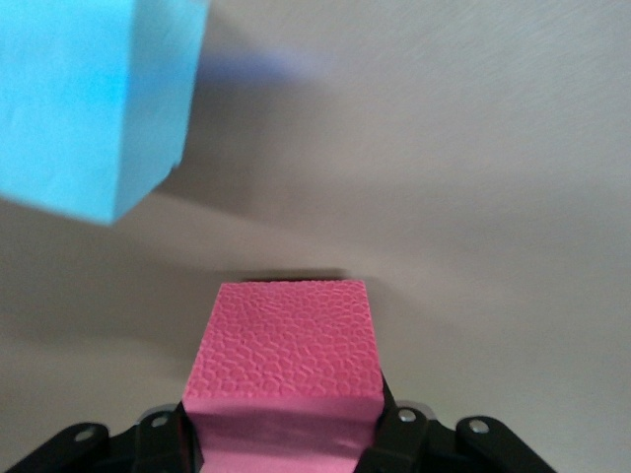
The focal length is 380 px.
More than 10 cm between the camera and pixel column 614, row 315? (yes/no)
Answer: yes
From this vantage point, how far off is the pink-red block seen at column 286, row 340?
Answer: From the viewpoint of this photo, the pink-red block seen at column 286, row 340 is 13.1 cm away.
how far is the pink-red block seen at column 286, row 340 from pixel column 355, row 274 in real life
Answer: The estimated distance from the pink-red block seen at column 286, row 340 to pixel column 355, row 274 is 5.5 cm.
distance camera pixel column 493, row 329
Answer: The distance from the camera to pixel column 493, row 329 is 19.0 cm.
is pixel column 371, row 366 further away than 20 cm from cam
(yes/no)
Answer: no
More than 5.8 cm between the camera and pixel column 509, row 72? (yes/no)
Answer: yes
